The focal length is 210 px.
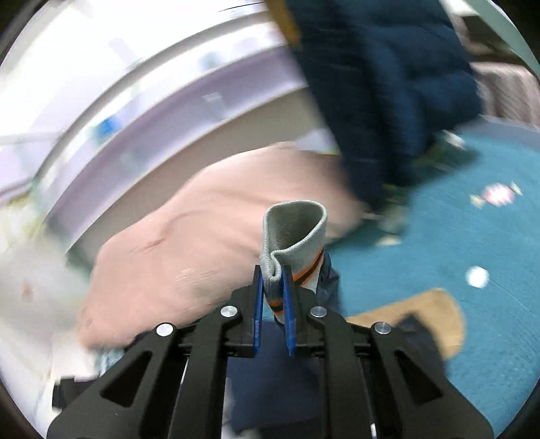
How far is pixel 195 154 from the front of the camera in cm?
84.0

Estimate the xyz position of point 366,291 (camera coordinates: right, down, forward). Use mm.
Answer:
(171, 128, 326)

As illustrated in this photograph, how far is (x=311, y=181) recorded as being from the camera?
397 mm

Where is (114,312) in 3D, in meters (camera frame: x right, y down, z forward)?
(-0.412, 0.244, 0.389)

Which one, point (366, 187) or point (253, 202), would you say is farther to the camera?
point (253, 202)

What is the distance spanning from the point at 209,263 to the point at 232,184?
17.3 centimetres

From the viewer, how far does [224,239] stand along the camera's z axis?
38.1 centimetres

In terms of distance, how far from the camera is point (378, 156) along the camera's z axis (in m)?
0.268

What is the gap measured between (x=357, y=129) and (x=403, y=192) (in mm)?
323

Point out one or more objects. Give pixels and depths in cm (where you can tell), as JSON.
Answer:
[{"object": "teal quilt", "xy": [472, 253]}, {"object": "dark blue puffer jacket", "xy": [388, 84], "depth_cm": 20.0}]

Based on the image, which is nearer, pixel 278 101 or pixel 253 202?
pixel 253 202

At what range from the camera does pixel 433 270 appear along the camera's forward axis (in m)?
0.271

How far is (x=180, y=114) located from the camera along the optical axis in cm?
76.4

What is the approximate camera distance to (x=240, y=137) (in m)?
0.874

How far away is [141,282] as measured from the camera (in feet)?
1.347

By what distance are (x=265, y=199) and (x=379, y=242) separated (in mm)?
256

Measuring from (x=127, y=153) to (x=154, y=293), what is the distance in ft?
2.186

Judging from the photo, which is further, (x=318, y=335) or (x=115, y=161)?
(x=115, y=161)
